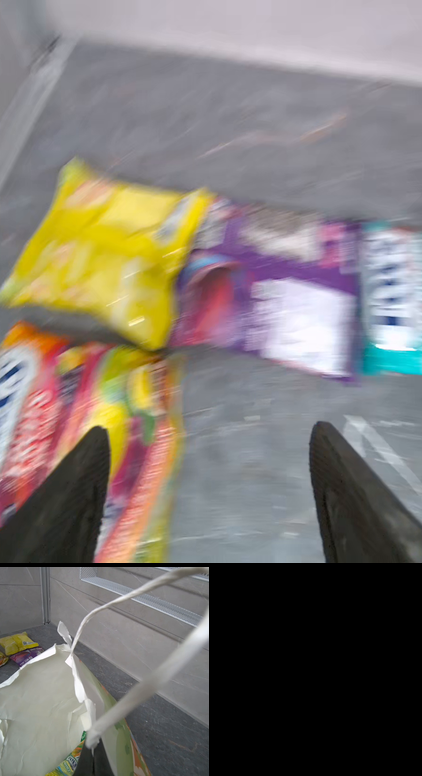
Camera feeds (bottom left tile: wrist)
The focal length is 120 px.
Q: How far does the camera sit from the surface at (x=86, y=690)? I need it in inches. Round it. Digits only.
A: 4
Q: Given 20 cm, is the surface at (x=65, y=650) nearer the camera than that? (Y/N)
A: Y.
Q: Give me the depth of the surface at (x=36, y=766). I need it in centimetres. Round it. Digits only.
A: 23
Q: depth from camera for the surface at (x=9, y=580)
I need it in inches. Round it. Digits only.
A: 20
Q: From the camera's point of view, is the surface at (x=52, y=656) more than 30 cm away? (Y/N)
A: N.
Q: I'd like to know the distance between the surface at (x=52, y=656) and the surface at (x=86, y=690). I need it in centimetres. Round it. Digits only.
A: 8
